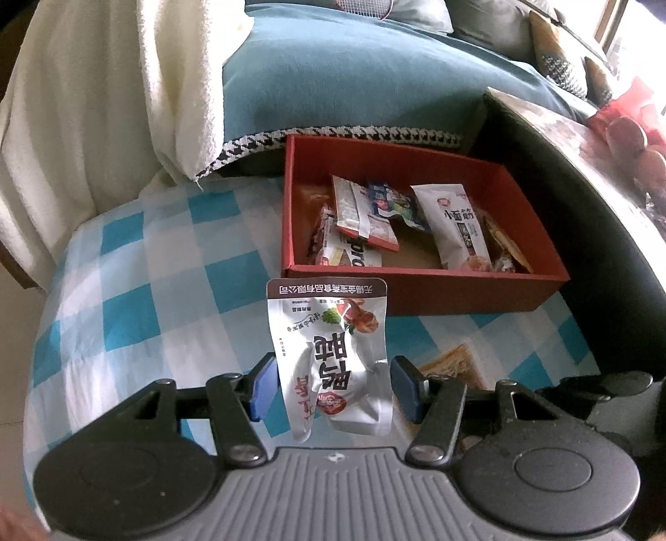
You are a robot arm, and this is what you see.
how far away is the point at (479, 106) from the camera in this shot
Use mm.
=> The camera is 360 mm from the point at (479, 106).
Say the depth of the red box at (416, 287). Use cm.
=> Looks like 24.3 cm.
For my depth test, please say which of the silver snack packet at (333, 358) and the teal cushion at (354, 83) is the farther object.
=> It's the teal cushion.
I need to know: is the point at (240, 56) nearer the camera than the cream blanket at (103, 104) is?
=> no
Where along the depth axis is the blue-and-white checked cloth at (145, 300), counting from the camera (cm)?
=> It's roughly 24.6 cm from the lens.
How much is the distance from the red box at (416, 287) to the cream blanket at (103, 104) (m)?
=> About 0.344 m.
